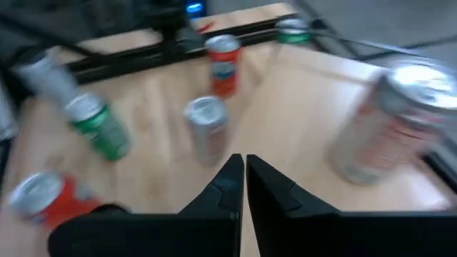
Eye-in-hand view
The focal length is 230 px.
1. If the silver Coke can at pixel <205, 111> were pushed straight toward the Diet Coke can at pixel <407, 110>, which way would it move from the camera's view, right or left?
right
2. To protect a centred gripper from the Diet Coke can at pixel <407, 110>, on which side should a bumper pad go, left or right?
right
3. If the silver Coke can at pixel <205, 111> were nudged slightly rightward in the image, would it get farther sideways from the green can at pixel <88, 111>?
yes
